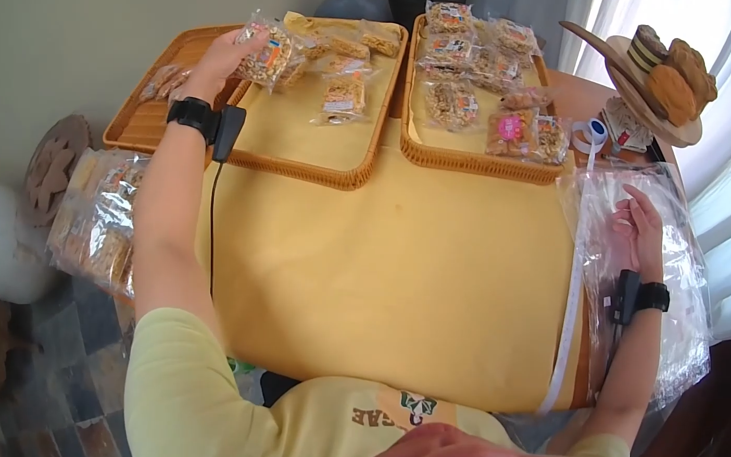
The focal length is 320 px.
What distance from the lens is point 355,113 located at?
43.4 centimetres

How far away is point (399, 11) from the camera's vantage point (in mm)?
1225

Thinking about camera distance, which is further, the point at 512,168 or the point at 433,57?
the point at 433,57

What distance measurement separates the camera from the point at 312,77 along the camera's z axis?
48.9 cm

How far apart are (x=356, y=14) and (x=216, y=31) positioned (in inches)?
31.01

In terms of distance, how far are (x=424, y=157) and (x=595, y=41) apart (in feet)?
1.120

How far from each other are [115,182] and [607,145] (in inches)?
30.98

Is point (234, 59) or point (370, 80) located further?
point (370, 80)

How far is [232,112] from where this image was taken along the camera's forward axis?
33.7 centimetres

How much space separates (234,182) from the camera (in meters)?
0.438

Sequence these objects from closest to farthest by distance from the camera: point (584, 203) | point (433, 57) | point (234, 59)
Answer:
point (234, 59) → point (584, 203) → point (433, 57)

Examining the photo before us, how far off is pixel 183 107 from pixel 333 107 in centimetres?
21.7

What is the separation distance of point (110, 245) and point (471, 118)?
54.2 cm

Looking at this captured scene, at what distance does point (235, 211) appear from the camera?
0.415 meters

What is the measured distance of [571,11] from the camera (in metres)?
0.864

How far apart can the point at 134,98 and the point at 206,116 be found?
1.255 feet

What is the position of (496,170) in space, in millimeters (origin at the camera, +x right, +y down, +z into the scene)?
(176, -73, 397)

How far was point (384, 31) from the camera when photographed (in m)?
0.488

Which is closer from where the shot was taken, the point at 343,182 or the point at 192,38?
the point at 343,182

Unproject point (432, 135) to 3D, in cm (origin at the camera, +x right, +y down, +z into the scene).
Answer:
(9.7, -13.0, 43.7)

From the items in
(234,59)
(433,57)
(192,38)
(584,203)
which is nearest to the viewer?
(234,59)

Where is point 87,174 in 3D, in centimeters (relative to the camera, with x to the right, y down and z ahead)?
(-46.1, -7.6, 37.5)

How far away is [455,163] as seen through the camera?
40.9 centimetres
